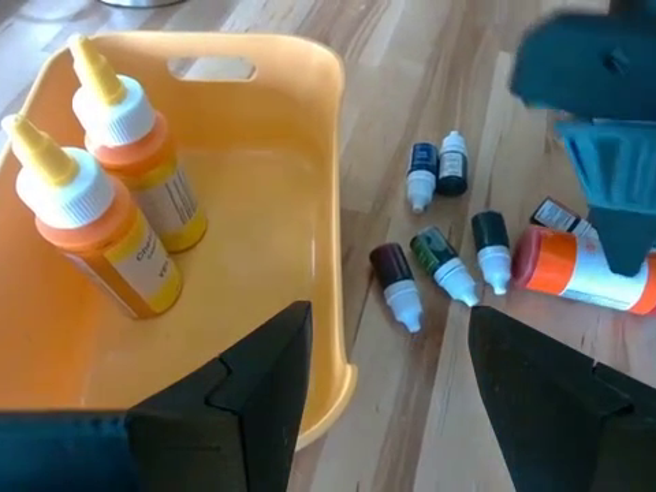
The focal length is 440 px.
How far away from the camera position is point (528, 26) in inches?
14.71

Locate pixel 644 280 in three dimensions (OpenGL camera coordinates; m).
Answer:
(0.161, -0.018, -0.212)

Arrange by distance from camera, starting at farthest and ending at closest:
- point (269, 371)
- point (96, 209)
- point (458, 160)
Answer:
point (458, 160) → point (96, 209) → point (269, 371)

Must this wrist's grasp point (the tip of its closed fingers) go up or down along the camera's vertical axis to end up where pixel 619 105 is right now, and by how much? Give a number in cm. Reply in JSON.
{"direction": "up", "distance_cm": 6.1}

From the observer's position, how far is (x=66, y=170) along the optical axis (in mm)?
158

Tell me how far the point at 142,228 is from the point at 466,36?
0.313 m

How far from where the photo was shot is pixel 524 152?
11.76 inches

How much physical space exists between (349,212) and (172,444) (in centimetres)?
23.8

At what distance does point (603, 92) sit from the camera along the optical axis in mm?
126

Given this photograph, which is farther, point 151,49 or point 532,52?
point 151,49

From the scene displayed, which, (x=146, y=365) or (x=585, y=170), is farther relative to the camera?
(x=146, y=365)

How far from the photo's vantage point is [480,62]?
1.147 ft

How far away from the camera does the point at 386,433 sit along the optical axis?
0.206 meters

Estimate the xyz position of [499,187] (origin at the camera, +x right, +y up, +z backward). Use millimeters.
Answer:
(112, 38, -282)

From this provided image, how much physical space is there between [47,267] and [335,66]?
0.551 feet

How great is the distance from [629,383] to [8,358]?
0.693ft

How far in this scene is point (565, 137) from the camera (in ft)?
0.584

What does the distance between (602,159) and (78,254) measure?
211mm

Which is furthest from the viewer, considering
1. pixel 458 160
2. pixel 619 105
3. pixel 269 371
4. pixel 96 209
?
pixel 458 160

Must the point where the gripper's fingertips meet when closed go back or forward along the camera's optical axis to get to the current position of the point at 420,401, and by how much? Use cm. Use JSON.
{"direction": "forward", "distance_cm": 10.5}

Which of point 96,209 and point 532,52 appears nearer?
point 532,52

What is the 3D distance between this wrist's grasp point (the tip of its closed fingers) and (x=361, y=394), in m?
0.120

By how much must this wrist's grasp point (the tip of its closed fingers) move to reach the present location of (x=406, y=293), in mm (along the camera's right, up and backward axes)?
(23, -5, -120)

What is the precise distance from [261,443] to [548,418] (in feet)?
0.153

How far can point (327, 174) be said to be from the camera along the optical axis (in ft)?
0.869

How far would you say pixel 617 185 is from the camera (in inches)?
6.84

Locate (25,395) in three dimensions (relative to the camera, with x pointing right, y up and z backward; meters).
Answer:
(-0.125, -0.062, -0.190)
